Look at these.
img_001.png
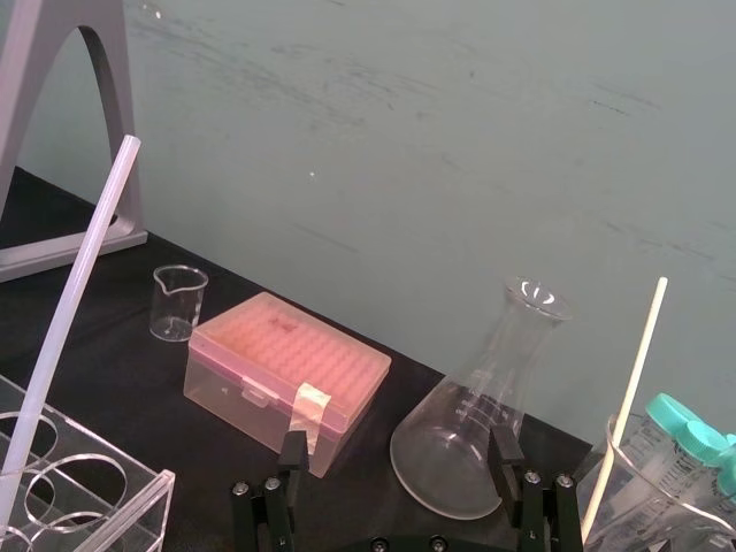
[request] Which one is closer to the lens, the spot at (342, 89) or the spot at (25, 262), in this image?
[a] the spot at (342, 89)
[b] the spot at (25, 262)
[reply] [b]
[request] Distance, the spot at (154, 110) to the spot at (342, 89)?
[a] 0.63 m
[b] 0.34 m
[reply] [b]
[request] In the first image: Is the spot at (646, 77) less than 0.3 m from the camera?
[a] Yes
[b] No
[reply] [b]
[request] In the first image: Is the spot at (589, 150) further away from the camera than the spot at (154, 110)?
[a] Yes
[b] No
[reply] [b]
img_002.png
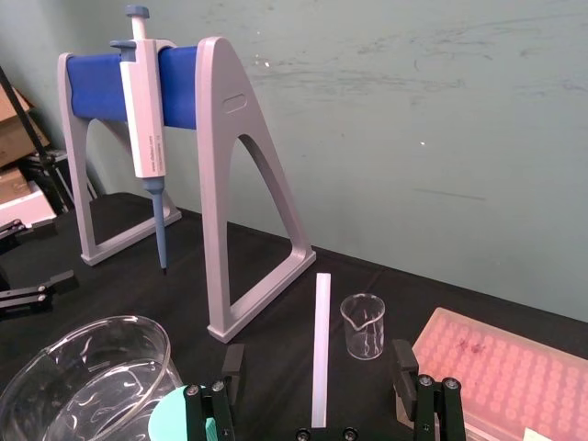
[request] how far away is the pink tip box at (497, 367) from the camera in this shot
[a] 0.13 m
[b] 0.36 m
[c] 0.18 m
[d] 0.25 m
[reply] [d]
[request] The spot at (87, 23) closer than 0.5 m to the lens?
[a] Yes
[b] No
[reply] [b]
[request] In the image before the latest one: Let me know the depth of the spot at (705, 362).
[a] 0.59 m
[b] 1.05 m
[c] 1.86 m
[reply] [a]
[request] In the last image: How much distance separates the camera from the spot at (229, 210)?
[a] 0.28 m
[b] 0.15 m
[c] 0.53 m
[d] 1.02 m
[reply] [d]
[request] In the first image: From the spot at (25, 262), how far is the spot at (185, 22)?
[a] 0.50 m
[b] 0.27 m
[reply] [a]
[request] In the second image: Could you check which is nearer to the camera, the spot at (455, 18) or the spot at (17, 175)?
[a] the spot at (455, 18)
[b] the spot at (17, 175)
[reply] [a]
